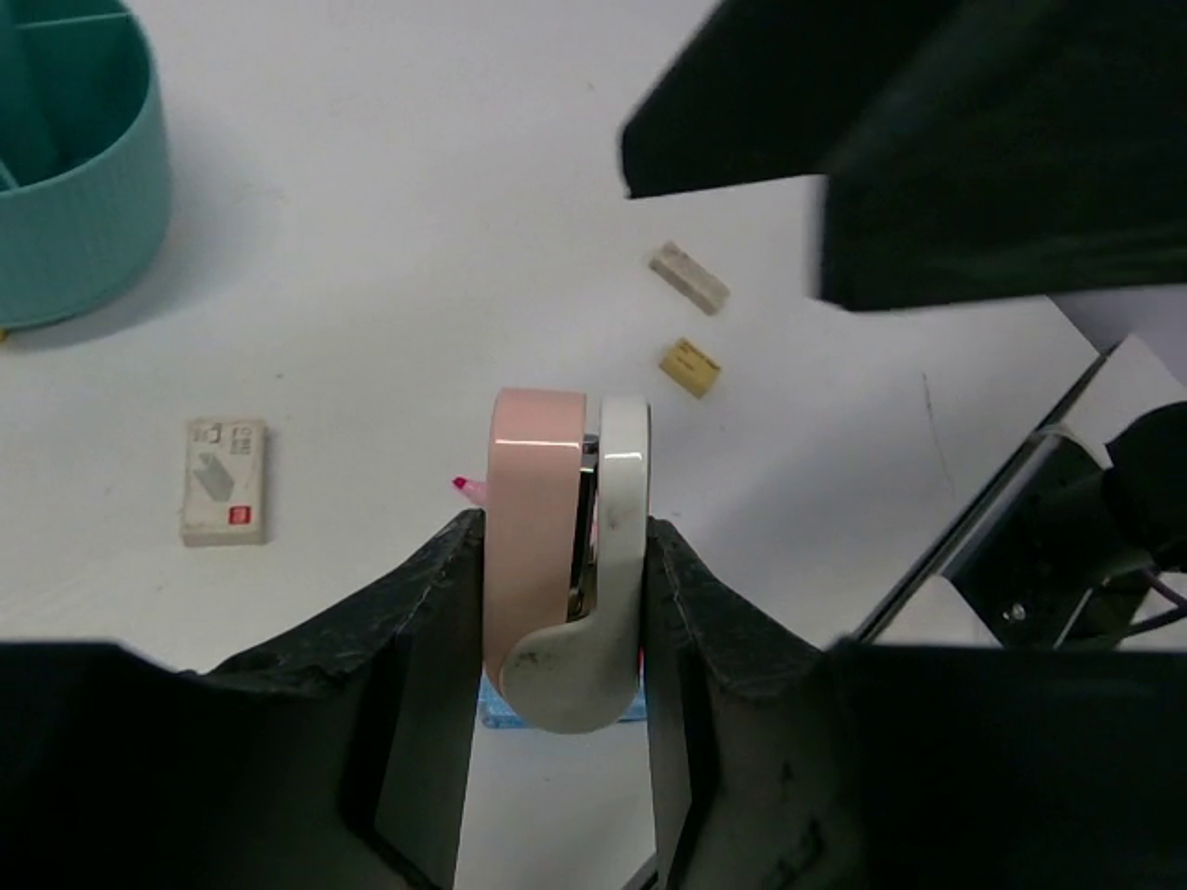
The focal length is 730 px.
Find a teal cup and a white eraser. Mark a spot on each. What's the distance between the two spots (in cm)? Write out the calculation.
Teal cup: at (60, 41), depth ≈ 28.5 cm
White eraser: at (225, 449), depth ≈ 31.1 cm
Gap across the image ≈ 16.9 cm
Depth gap = 31.1 - 28.5 = 2.6 cm
Total distance = sqrt(gap across the image^2 + depth gap^2) = sqrt(16.9^2 + 2.6^2) = 17.1 cm
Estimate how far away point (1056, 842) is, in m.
0.03
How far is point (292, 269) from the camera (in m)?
0.38
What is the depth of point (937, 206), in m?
0.06
